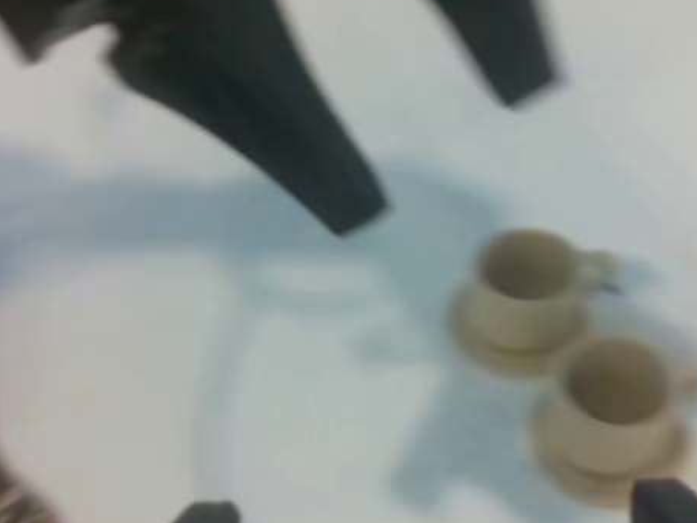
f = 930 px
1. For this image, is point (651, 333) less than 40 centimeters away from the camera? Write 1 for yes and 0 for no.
0
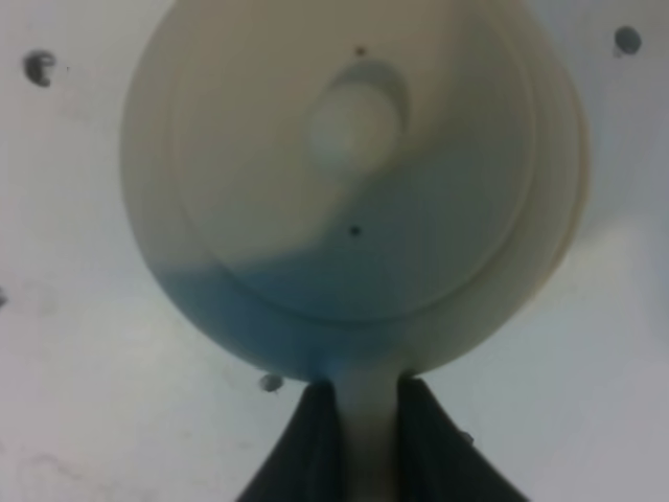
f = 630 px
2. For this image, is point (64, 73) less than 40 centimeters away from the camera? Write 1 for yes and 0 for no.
1
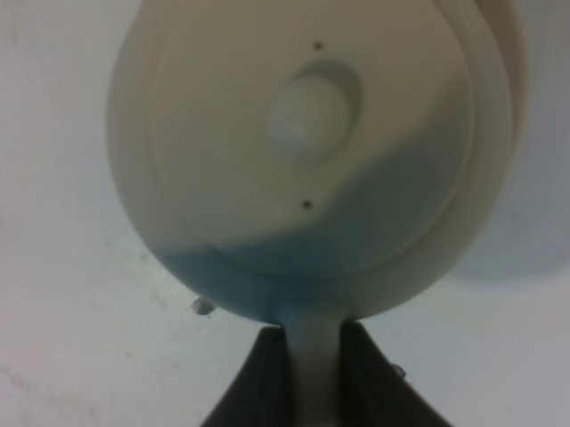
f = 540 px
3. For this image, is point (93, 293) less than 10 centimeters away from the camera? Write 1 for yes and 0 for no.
0
